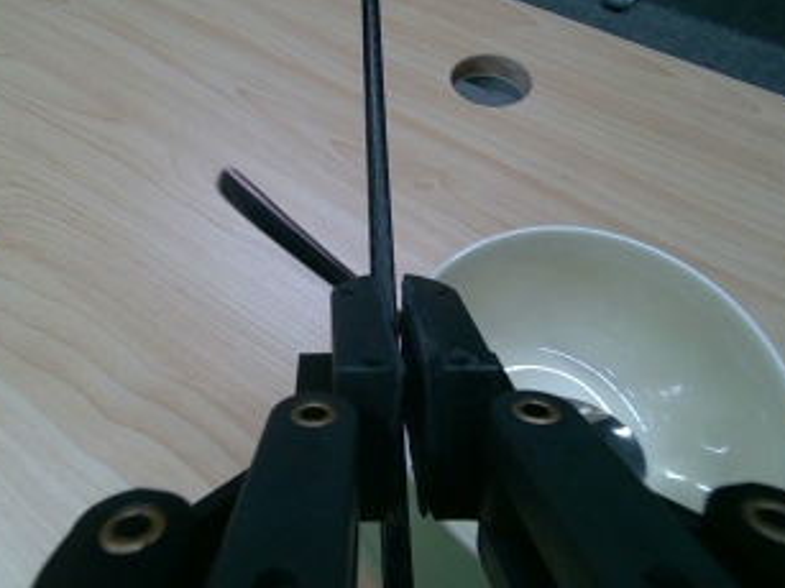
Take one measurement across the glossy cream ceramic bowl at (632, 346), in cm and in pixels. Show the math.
Actual size ≈ 6.2 cm
Edge pixels: (603, 408), (702, 277)
Apparent size = √((702 - 603)² + (408 - 277)²) = 164 px
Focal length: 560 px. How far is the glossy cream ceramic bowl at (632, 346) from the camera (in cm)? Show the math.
Depth = focal length · actual size / apparent size = 560 · 6.2 / 164 = 21.2 cm
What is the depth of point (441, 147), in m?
0.316
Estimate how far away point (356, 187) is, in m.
0.302
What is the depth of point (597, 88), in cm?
33.7
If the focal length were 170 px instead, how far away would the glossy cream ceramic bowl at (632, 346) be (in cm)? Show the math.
Depth = focal length · actual size / apparent size = 170 · 6.2 / 164 = 6.4 cm
